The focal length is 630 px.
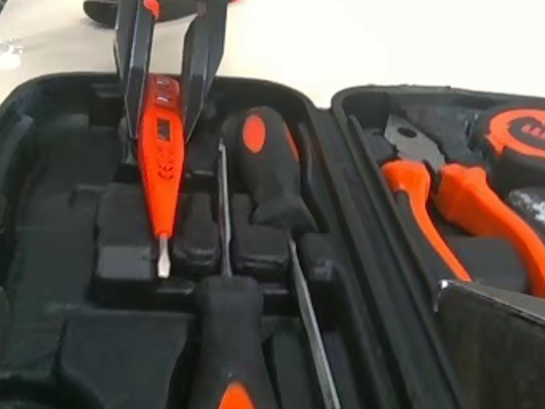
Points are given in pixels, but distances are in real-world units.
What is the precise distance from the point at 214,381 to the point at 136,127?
0.130 meters

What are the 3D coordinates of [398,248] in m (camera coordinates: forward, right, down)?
(0.223, 0.042, 0.015)

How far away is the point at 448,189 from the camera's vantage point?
0.270 metres

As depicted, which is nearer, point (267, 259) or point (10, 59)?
point (267, 259)

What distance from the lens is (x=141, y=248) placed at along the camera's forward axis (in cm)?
21.1

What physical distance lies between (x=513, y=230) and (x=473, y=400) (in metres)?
0.161

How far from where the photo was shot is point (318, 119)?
11.48 inches

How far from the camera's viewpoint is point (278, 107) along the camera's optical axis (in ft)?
1.021

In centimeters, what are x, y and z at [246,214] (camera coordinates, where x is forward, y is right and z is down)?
(23.8, -1.0, 0.4)

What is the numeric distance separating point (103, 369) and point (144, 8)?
0.155 meters

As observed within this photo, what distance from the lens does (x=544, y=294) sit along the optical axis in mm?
216

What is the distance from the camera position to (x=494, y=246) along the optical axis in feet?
0.773

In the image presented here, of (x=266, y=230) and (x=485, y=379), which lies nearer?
(x=485, y=379)

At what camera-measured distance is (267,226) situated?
232mm

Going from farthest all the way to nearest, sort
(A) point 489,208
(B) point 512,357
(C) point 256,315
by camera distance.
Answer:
(A) point 489,208, (C) point 256,315, (B) point 512,357

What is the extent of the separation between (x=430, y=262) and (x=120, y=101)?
0.550 feet

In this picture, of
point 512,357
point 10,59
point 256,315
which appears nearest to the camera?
point 512,357

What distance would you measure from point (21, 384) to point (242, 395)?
0.201 feet

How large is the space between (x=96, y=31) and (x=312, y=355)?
0.332 meters

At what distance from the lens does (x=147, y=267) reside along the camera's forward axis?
0.207 metres

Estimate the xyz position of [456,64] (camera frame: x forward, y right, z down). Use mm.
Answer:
(459, 124, -96)

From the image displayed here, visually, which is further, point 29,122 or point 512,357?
point 29,122

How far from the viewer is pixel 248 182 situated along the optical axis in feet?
0.836
